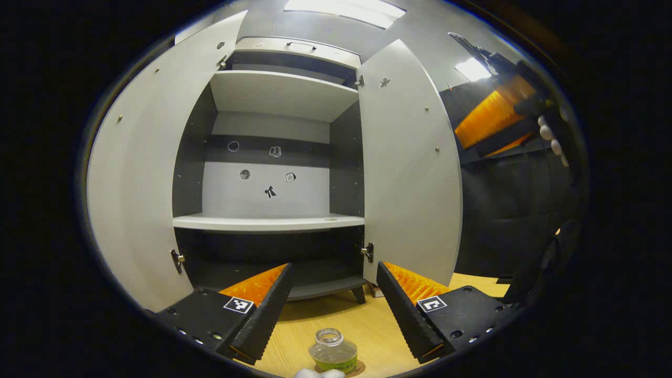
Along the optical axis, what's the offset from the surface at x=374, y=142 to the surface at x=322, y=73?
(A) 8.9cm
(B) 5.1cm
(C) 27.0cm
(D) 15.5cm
A
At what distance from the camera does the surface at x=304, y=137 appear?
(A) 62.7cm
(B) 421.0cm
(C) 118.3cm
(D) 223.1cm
A
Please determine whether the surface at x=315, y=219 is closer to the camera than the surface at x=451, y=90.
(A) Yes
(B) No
A
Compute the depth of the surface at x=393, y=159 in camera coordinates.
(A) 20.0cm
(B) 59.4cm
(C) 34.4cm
C
